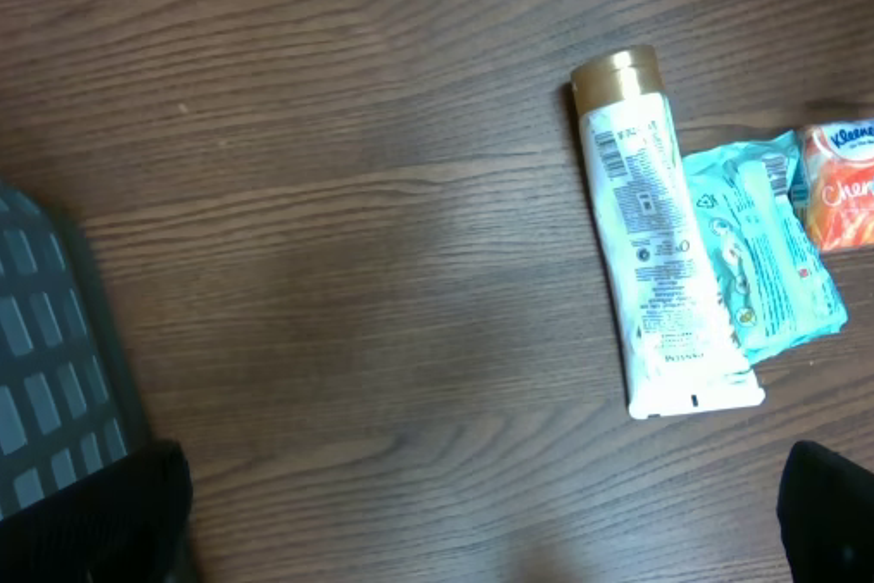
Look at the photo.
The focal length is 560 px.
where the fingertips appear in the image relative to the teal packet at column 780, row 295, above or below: Below.
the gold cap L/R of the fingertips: Right.
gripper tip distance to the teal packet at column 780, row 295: 28 centimeters.
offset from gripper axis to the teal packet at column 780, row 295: Right 17 centimeters, down 8 centimeters.
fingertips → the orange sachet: 31 centimeters.
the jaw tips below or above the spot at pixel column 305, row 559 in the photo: Above.
